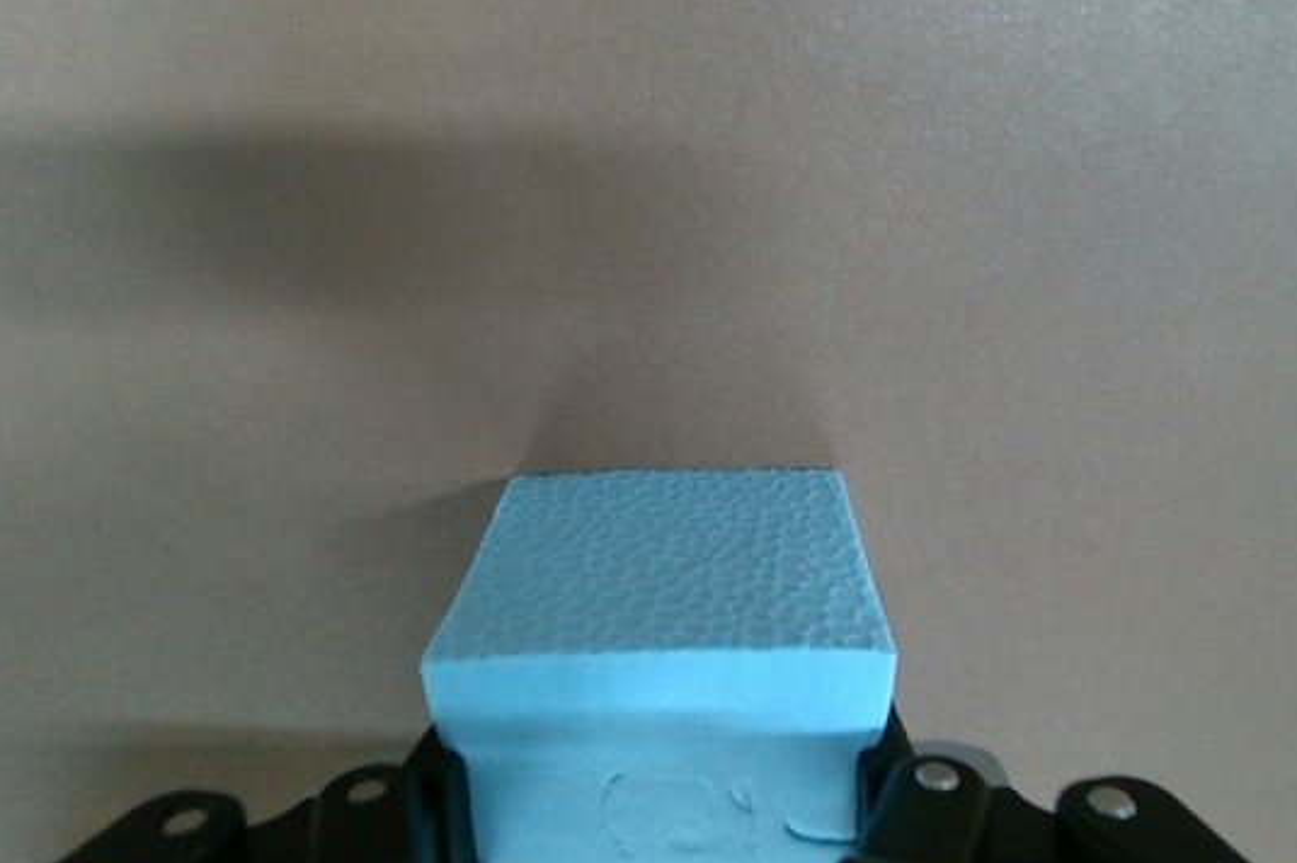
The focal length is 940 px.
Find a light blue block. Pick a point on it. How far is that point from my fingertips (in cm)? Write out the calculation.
Where the fingertips would meet: pixel (676, 689), depth: about 16.4 cm
Light blue block: pixel (660, 665), depth: about 11.2 cm
Forward = object depth - fingertip depth = 11.2 - 16.4 = -5.2 cm
Right of the fingertips: about 0.2 cm
Down from the fingertips: about -2.2 cm
Straight-line distance = sqrt(forward^2 + right^2 + down^2) = sqrt((-5.2)^2 + 0.2^2 + (-2.2)^2) = 5.6 cm
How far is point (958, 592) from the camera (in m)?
0.179
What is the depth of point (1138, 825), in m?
0.101
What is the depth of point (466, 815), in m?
0.124
